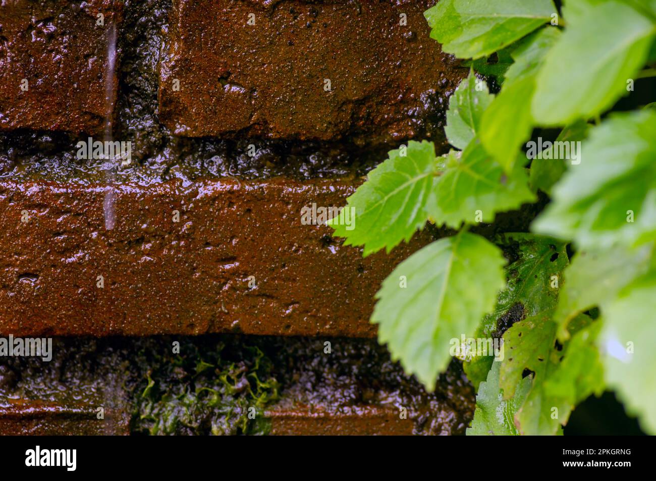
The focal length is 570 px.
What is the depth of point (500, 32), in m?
0.156
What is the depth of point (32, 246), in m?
0.212
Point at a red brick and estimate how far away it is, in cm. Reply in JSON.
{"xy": [340, 422], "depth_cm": 22.2}
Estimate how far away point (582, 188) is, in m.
0.111
